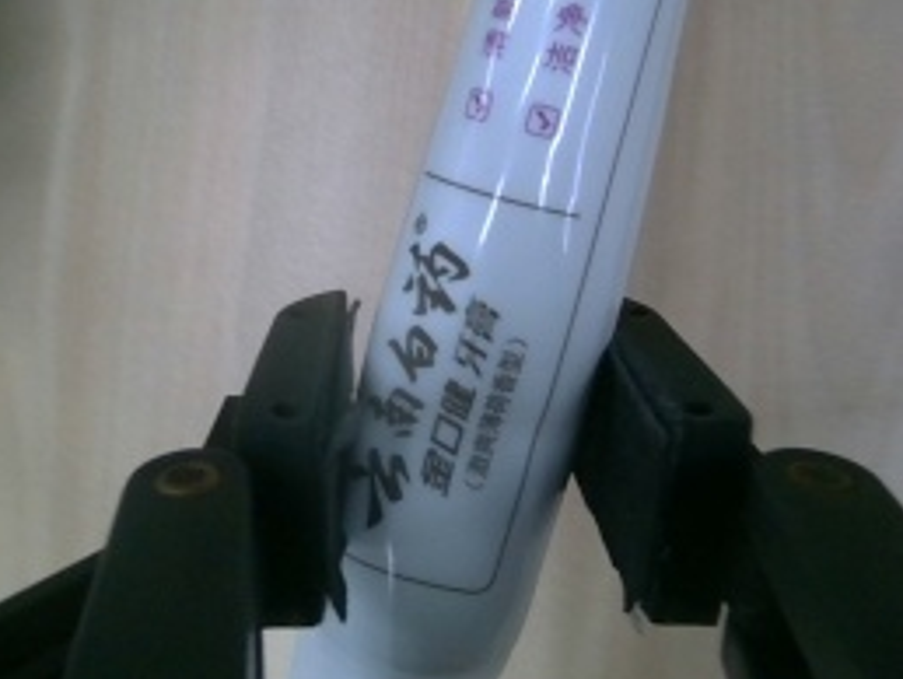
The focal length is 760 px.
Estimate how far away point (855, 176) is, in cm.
14.1
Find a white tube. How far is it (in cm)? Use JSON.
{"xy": [498, 306], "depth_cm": 8.1}
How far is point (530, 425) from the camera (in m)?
0.083
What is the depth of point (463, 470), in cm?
8.3
